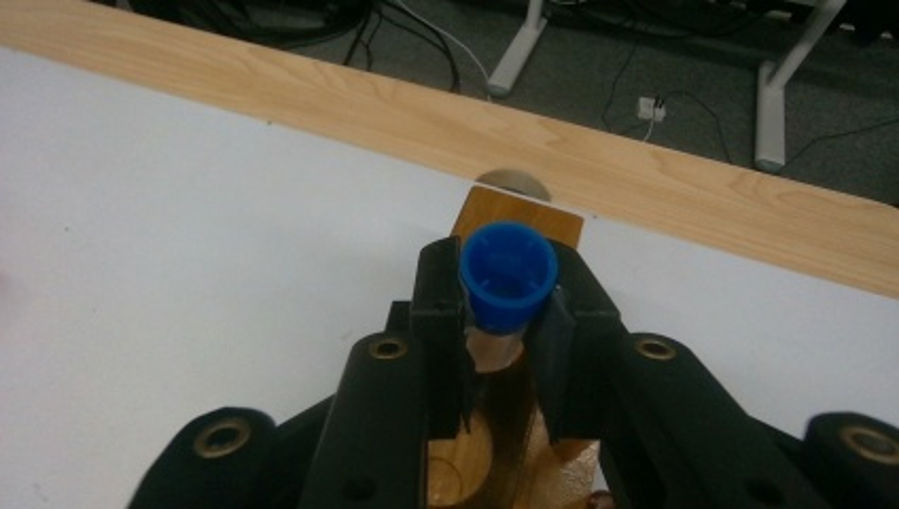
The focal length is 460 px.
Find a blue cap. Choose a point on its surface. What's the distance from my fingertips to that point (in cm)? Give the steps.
Where the fingertips would meet: at (485, 280), depth ≈ 11.2 cm
Blue cap: at (509, 264), depth ≈ 9.3 cm
Ahead = object depth - fingertip depth = 9.3 - 11.2 = -1.9 cm
Right of the fingertips ≈ 0.4 cm
Down from the fingertips ≈ -0.4 cm
Distance = sqrt(ahead^2 + right^2 + down^2) = sqrt((-1.9)^2 + 0.4^2 + (-0.4)^2) = 2.0 cm
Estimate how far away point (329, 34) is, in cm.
147.3
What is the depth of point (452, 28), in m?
1.549
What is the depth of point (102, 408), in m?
0.180
